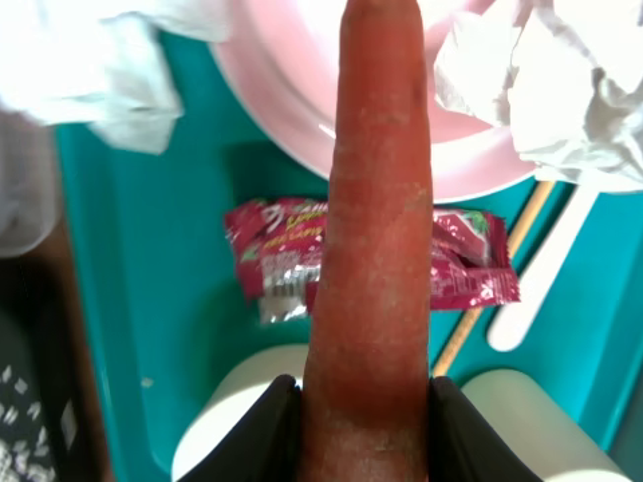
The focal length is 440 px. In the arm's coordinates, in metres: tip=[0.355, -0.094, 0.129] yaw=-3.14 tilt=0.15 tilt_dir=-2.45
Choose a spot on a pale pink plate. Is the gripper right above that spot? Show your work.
Pale pink plate: pixel (276, 59)
Spot straight below the gripper: (358, 396)
Gap right in the image ≈ -0.022 m
Gap up in the image ≈ 0.072 m
Image right, in the arm's axes = (cos(yaw), sin(yaw)) = (cos(-3.14), sin(-3.14)) = (-1.000, -0.002)
Image up, in the arm's axes = (-sin(yaw), cos(yaw)) = (0.002, -1.000)
Move = gap right × image right + gap up × image up = -0.022 × (-1.000, -0.002) + 0.072 × (0.002, -1.000) = (0.022, -0.072) m
New position = tip + move = (0.355, -0.094) + (0.022, -0.072) = (0.377, -0.166) m
Length of the move = √(0.022² + (-0.072)²) = 0.075 m
Lined up (within 0.02 m)? 0.075 ≥ 0.02, so no
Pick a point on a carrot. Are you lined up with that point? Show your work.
Carrot: pixel (366, 367)
Spot straight below the gripper: (358, 396)
Gap right in the image ≈ 0.000 m
Gap up in the image ≈ 0.015 m
Image right, in the arm's axes = (cos(yaw), sin(yaw)) = (cos(-3.14), sin(-3.14)) = (-1.000, -0.002)
Image up, in the arm's axes = (-sin(yaw), cos(yaw)) = (0.002, -1.000)
Move = gap right × image right + gap up × image up = 0.000 × (-1.000, -0.002) + 0.015 × (0.002, -1.000) = (0.000, -0.015) m
New position = tip + move = (0.355, -0.094) + (0.000, -0.015) = (0.355, -0.109) m
Length of the move = √(0.000² + (-0.015)²) = 0.015 m
Lined up (within 0.02 m)? 0.015 < 0.02, so yes
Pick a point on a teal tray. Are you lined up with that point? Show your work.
Teal tray: pixel (176, 330)
Spot straight below the gripper: (358, 396)
Gap right in the image ≈ -0.083 m
Gap up in the image ≈ -0.060 m (measured in the arm's xy plane; from this camera angle, the point appears above the landing spot)
Image right, in the arm's axes = (cos(yaw), sin(yaw)) = (cos(-3.14), sin(-3.14)) = (-1.000, -0.002)
Image up, in the arm's axes = (-sin(yaw), cos(yaw)) = (0.002, -1.000)
Move = gap right × image right + gap up × image up = -0.083 × (-1.000, -0.002) + (-0.060) × (0.002, -1.000) = (0.083, 0.060) m
New position = tip + move = (0.355, -0.094) + (0.083, 0.060) = (0.438, -0.034) m
Length of the move = √(0.083² + 0.060²) = 0.102 m
Lined up (within 0.02 m)? 0.102 ≥ 0.02, so no
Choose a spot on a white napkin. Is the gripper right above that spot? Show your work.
White napkin: pixel (634, 86)
Spot straight below the gripper: (358, 396)
Gap right in the image ≈ 0.090 m
Gap up in the image ≈ 0.064 m
Image right, in the arm's axes = (cos(yaw), sin(yaw)) = (cos(-3.14), sin(-3.14)) = (-1.000, -0.002)
Image up, in the arm's axes = (-sin(yaw), cos(yaw)) = (0.002, -1.000)
Move = gap right × image right + gap up × image up = 0.090 × (-1.000, -0.002) + 0.064 × (0.002, -1.000) = (-0.090, -0.064) m
New position = tip + move = (0.355, -0.094) + (-0.090, -0.064) = (0.265, -0.158) m
Length of the move = √((-0.090)² + (-0.064)²) = 0.110 m
Lined up (within 0.02 m)? 0.110 ≥ 0.02, so no
